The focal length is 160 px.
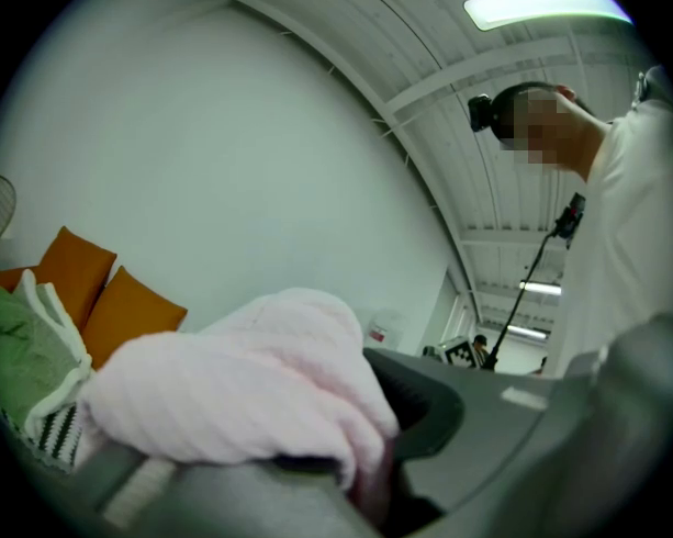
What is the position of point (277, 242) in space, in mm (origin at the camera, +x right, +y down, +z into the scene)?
(-386, -176, 1037)

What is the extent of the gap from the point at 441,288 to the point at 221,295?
344.4 cm

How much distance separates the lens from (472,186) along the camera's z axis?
155.7cm

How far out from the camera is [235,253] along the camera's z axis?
2.957 feet

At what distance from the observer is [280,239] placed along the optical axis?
1.047 metres

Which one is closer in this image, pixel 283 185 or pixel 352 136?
pixel 283 185

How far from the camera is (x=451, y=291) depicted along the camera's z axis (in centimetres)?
331.5

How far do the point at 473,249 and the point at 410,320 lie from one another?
194.6 cm

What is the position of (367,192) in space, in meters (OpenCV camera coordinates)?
(0.275, -0.687, 1.398)

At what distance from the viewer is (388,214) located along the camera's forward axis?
1572mm

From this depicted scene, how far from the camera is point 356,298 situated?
1.446 meters

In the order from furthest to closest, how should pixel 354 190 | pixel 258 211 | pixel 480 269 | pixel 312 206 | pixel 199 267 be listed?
pixel 480 269, pixel 354 190, pixel 312 206, pixel 258 211, pixel 199 267

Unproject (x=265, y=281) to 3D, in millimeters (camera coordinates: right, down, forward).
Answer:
(-460, 81, 1016)

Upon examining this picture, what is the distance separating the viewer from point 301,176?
1.069 metres

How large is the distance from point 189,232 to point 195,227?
0.147ft

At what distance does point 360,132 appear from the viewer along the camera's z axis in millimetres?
1286

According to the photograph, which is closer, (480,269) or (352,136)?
(352,136)

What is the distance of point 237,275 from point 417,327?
2299 mm

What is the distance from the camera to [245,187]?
885 mm

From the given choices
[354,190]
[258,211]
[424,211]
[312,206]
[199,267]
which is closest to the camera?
[199,267]

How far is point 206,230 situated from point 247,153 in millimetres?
546

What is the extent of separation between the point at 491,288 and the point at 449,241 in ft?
6.929

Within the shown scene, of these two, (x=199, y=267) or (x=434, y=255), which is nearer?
(x=199, y=267)
